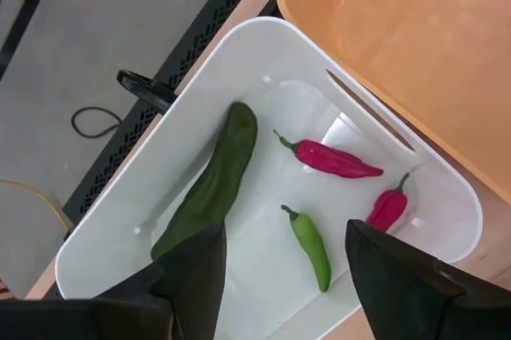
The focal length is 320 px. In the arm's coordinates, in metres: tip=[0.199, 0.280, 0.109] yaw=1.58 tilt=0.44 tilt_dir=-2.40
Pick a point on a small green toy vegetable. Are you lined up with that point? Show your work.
Small green toy vegetable: pixel (305, 230)
Spot straight below the gripper: (322, 204)
Offset right in the image: about -0.010 m
Offset up in the image: about -0.015 m
Image right, in the arm's axes = (cos(yaw), sin(yaw)) = (cos(1.58), sin(1.58)) = (-0.009, 1.000)
Image up, in the arm's axes = (-sin(yaw), cos(yaw)) = (-1.000, -0.009)
Move = offset right * image right + offset up * image up = -0.010 * (-0.009, 1.000) + (-0.015) * (-1.000, -0.009) = (0.015, -0.010) m
Goal = tip + move = (0.199, 0.280) + (0.015, -0.010) = (0.214, 0.270) m
Distance to move = sqrt(0.015^2 + (-0.010)^2) = 0.018 m
Lined up (within 0.02 m)? 0.018 < 0.02, so yes
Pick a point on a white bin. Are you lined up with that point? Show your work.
White bin: pixel (265, 69)
Spot straight below the gripper: (322, 204)
Offset right in the image: about -0.028 m
Offset up in the image: about 0.082 m
Image right, in the arm's axes = (cos(yaw), sin(yaw)) = (cos(1.58), sin(1.58)) = (-0.009, 1.000)
Image up, in the arm's axes = (-sin(yaw), cos(yaw)) = (-1.000, -0.009)
Move = offset right * image right + offset up * image up = -0.028 * (-0.009, 1.000) + 0.082 * (-1.000, -0.009) = (-0.082, -0.029) m
Goal = tip + move = (0.199, 0.280) + (-0.082, -0.029) = (0.117, 0.251) m
Distance to move = sqrt((-0.082)^2 + (-0.029)^2) = 0.087 m
Lined up (within 0.02 m)? 0.087 >= 0.02, so no
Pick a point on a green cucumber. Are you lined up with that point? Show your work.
Green cucumber: pixel (201, 211)
Spot straight below the gripper: (322, 204)
Offset right in the image: about -0.073 m
Offset up in the image: about -0.002 m
Image right, in the arm's axes = (cos(yaw), sin(yaw)) = (cos(1.58), sin(1.58)) = (-0.009, 1.000)
Image up, in the arm's axes = (-sin(yaw), cos(yaw)) = (-1.000, -0.009)
Move = offset right * image right + offset up * image up = -0.073 * (-0.009, 1.000) + (-0.002) * (-1.000, -0.009) = (0.003, -0.073) m
Goal = tip + move = (0.199, 0.280) + (0.003, -0.073) = (0.202, 0.207) m
Distance to move = sqrt(0.003^2 + (-0.073)^2) = 0.073 m
Lined up (within 0.02 m)? 0.073 >= 0.02, so no
